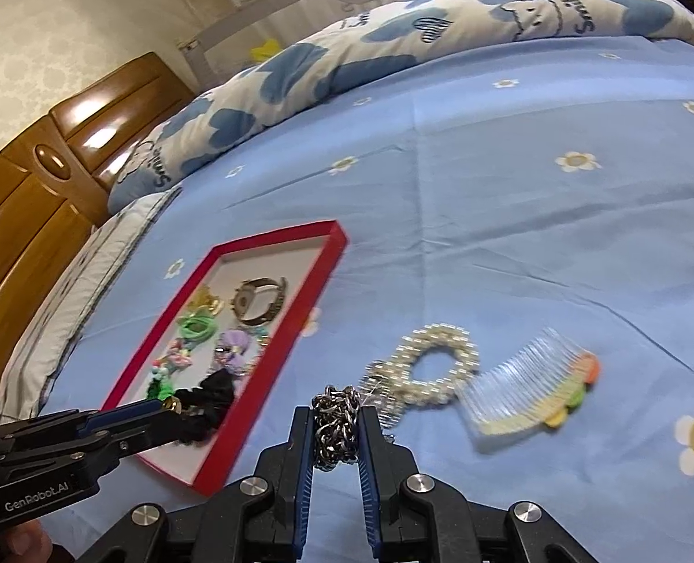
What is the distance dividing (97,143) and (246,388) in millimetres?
1380

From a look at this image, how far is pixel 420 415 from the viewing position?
0.203 metres

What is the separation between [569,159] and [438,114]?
260mm

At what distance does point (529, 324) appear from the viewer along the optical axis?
21.5 centimetres

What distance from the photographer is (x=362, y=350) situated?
262 millimetres

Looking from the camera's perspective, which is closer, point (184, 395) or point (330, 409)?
point (330, 409)

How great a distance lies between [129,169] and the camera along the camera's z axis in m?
0.973

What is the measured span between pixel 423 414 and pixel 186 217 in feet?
2.200

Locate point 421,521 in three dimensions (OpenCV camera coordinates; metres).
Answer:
(0.017, 0.051, 0.062)

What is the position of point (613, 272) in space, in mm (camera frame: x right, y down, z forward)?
(197, -14, 209)

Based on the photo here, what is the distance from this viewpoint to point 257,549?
5.6cm

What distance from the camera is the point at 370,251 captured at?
13.64 inches

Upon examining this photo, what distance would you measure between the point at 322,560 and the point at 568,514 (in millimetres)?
135

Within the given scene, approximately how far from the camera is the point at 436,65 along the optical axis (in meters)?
0.700

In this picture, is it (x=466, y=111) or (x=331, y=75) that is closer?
(x=466, y=111)

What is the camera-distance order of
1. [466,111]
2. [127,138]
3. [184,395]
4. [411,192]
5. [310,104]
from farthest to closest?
[127,138]
[310,104]
[466,111]
[411,192]
[184,395]

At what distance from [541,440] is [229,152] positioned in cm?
99.3

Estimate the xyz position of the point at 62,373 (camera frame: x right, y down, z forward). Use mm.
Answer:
(-553, 160, 512)

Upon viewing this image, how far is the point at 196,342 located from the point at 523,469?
0.339 meters

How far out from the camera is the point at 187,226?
2.155 ft

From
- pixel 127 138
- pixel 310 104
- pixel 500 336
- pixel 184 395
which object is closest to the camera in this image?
pixel 500 336

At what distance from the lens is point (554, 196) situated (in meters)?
0.290

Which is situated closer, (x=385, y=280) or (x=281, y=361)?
(x=281, y=361)
